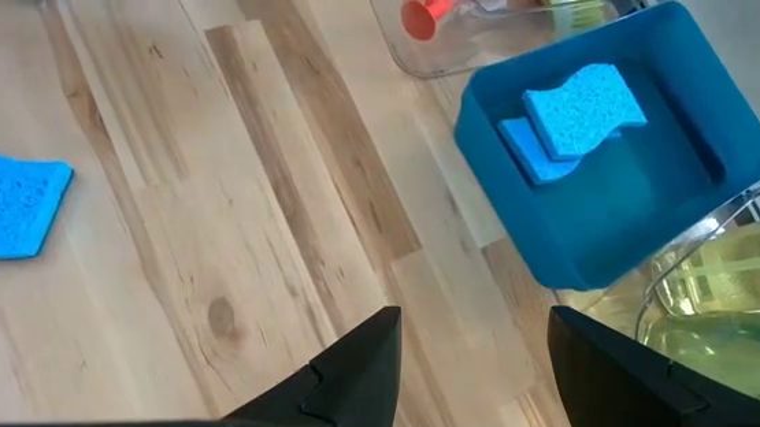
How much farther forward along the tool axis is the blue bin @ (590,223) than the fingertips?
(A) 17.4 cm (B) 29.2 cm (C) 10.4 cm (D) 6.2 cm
B
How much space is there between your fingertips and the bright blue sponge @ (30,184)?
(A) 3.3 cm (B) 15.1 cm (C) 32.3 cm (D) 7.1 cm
C
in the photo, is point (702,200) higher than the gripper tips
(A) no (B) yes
B
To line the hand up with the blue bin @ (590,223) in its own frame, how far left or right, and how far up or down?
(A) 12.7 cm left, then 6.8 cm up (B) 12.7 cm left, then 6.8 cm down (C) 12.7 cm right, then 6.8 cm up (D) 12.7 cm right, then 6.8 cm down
D
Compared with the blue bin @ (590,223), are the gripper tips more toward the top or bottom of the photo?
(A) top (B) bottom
B
